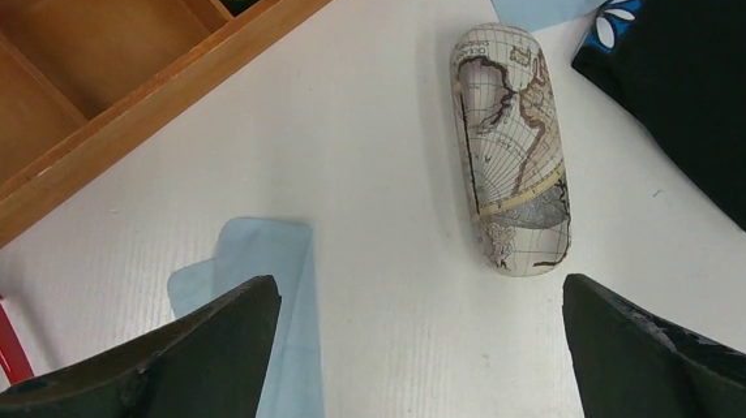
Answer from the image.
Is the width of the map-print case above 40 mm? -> yes
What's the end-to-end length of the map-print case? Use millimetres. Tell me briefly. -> The longest visible dimension of the map-print case is 154 mm.
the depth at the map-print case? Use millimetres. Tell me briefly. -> From the lens, the map-print case is about 297 mm away.
